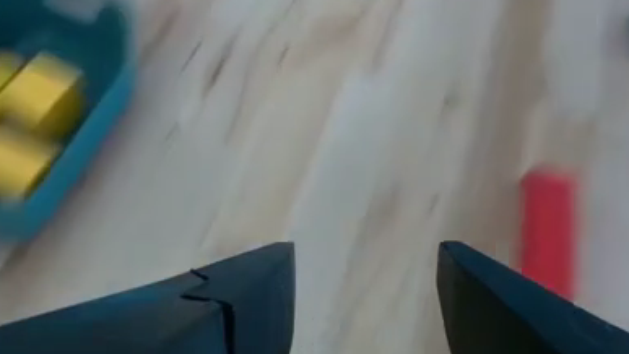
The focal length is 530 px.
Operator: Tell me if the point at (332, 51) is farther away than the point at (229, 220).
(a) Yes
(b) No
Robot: a
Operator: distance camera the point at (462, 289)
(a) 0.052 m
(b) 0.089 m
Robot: b
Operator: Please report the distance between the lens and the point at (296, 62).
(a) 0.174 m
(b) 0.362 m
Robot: b
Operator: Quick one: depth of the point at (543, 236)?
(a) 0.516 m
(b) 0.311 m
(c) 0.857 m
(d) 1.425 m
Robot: b
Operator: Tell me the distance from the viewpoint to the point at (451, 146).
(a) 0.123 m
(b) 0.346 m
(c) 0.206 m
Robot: b
